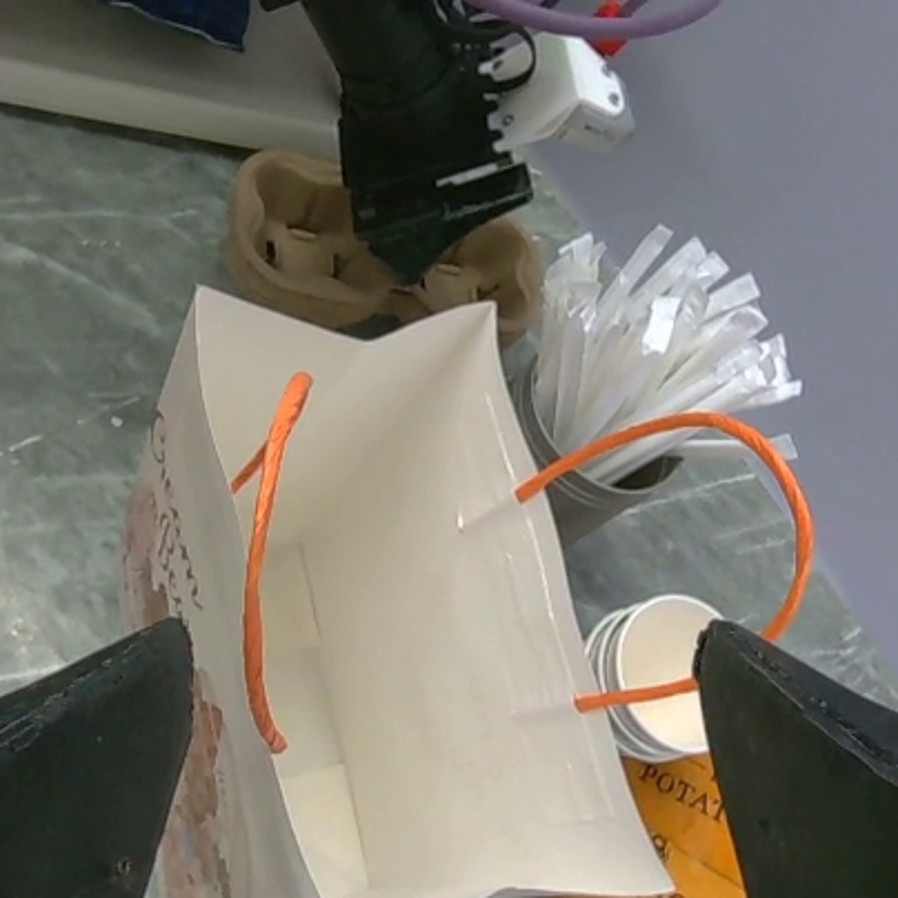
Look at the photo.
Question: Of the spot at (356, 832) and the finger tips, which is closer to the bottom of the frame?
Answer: The spot at (356, 832)

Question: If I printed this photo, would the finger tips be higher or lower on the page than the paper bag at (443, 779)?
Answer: Higher

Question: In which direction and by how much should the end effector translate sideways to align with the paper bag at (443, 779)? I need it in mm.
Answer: Left 10 mm

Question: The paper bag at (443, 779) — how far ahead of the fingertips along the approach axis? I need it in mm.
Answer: ~83 mm

